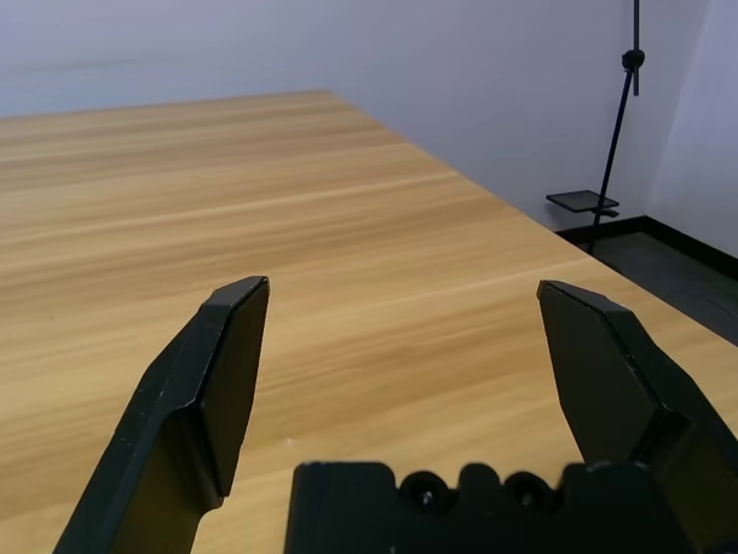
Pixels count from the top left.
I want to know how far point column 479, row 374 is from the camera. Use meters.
About 0.253 meters
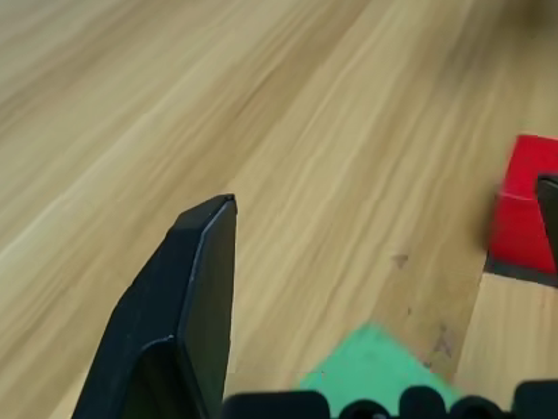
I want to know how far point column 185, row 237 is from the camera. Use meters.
About 0.099 meters
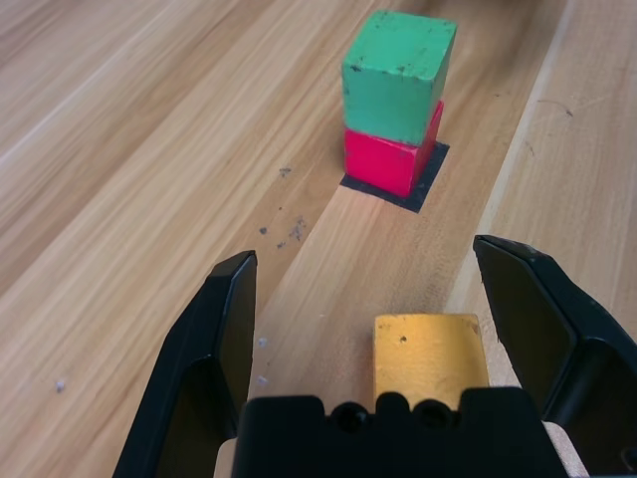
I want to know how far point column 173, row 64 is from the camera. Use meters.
About 0.300 meters
